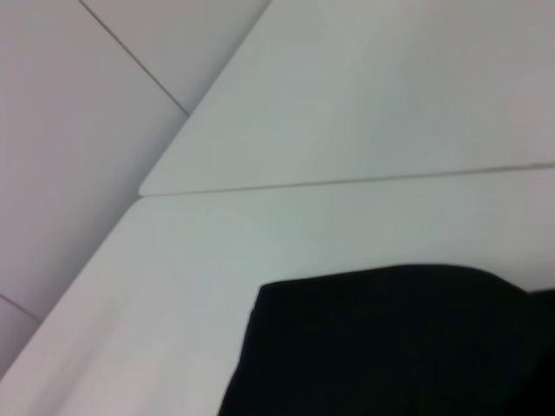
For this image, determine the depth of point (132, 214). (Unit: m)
The depth is 0.762 m.
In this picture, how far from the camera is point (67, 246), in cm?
About 80.1 cm.
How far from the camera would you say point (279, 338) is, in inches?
Somewhere near 15.7 in.
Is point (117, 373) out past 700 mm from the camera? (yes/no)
no
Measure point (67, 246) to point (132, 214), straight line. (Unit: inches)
That's roughly 4.9 in.
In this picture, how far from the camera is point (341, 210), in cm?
Looks like 46.7 cm.
